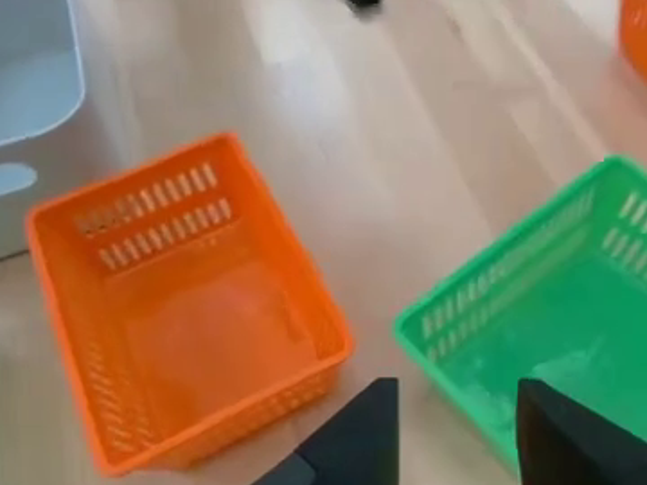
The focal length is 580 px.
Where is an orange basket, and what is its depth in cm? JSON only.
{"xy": [200, 327], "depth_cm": 31.2}
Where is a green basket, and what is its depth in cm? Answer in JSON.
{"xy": [620, 302], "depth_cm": 31.4}
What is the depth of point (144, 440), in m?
0.263
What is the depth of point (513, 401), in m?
0.287
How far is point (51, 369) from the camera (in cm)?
30.5
